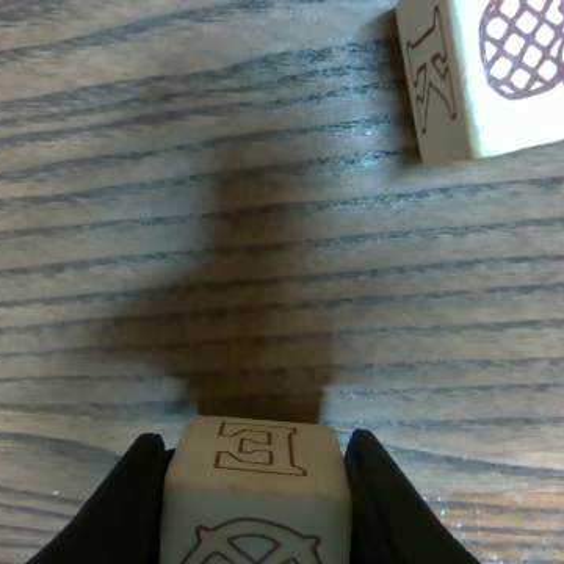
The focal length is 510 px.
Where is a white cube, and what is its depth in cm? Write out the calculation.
Pixel: (256, 486)
Edge pixels: (165, 490), (348, 490)
Span in pixels = 348 - 165 = 183 px
Physical span: about 2.8 cm
Distance = focal length * physical span / span in pixels = 510 * 2.8 / 183 = 7.8 cm
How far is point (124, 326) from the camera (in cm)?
11.3
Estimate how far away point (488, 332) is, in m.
0.11
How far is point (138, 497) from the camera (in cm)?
7.5
